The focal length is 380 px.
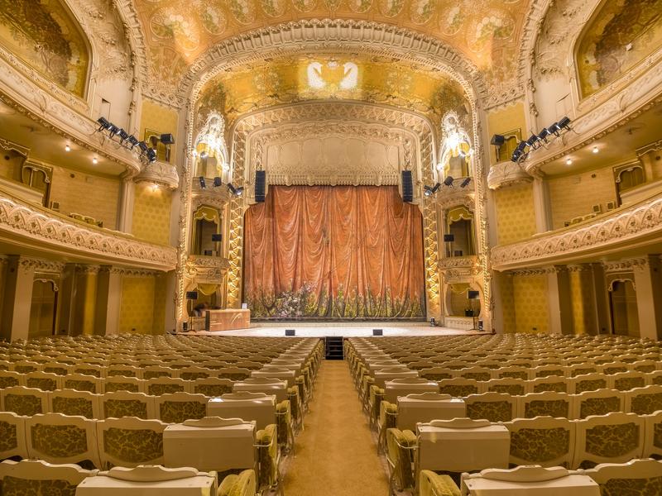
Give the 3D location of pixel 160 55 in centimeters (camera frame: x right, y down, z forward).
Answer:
(-663, -749, 1493)

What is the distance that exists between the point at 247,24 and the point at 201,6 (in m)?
1.78

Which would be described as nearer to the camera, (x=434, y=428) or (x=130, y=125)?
(x=434, y=428)

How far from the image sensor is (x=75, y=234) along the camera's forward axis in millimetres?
10350

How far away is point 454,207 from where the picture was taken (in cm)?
1779

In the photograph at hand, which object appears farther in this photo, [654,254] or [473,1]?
[473,1]

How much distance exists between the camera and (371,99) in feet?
64.8

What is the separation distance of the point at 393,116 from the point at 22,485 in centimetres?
2115

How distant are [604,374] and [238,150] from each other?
19644 millimetres

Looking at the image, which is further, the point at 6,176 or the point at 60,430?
the point at 6,176

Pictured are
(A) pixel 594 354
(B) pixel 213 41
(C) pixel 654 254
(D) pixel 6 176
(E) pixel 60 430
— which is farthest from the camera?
(B) pixel 213 41

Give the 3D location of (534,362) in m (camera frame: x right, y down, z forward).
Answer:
(2.82, 1.58, 5.08)

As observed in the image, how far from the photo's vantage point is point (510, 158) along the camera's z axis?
14.3m

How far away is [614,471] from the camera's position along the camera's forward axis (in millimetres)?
1601

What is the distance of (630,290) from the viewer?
11610 millimetres

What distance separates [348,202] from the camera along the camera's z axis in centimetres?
2165

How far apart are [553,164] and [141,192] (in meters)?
15.3

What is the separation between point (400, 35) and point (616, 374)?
15.2m

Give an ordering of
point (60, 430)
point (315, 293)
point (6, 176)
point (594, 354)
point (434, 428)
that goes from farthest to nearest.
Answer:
point (315, 293)
point (6, 176)
point (594, 354)
point (60, 430)
point (434, 428)

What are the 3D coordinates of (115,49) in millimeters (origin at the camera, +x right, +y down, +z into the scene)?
(-7789, -7215, 13963)

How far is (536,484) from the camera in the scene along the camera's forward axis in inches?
57.6

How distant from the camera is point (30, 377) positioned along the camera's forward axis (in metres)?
4.26

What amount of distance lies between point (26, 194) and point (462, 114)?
17.3m
